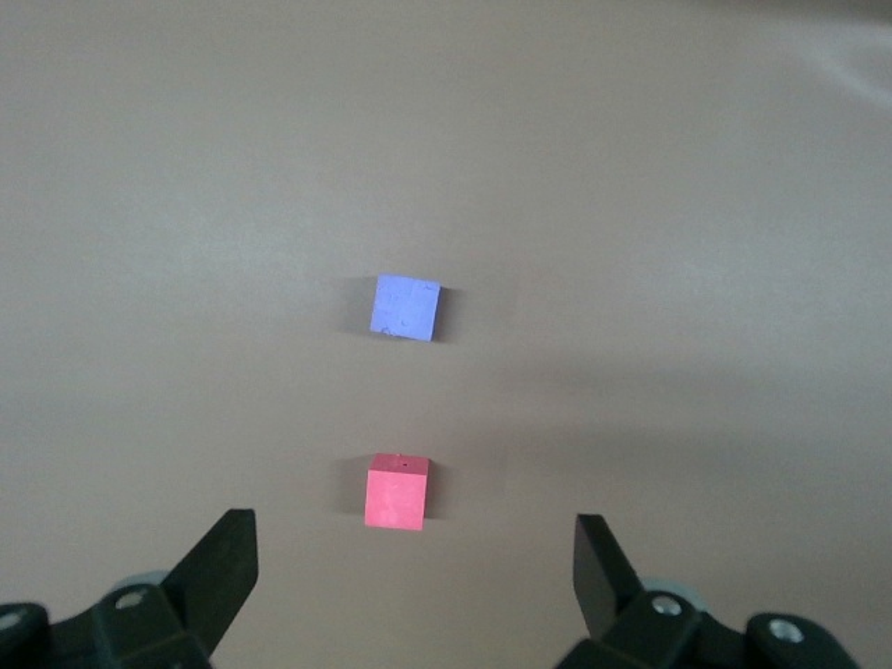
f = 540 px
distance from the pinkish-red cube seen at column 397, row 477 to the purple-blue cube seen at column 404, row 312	0.17 m.
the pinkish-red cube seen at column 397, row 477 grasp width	0.06 m.
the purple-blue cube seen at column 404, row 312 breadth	0.06 m.
